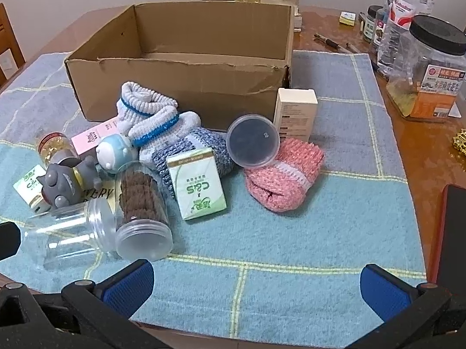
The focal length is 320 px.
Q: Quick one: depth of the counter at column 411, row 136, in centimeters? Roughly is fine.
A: 43 cm
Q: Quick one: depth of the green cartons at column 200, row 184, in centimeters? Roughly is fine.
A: 31 cm
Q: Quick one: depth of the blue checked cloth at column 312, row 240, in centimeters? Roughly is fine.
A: 31 cm
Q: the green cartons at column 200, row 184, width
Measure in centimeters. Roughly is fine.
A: 5 cm
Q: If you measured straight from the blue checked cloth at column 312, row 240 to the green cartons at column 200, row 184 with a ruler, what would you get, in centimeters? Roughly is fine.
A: 12 cm
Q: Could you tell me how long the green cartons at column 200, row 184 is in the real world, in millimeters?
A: 65 mm
